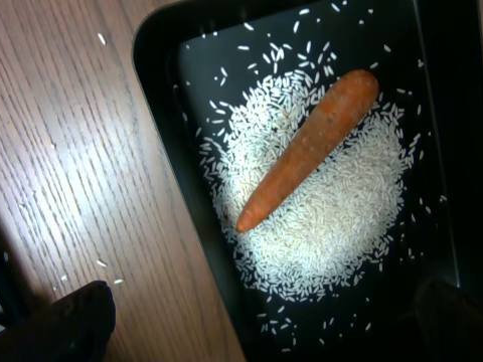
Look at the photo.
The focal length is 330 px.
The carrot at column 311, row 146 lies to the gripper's right.
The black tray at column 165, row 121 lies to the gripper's left.
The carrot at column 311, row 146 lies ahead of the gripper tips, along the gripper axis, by 11.7 centimetres.
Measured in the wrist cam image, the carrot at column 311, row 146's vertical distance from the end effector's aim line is 0.4 centimetres up.
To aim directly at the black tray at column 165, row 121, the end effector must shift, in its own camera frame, up.
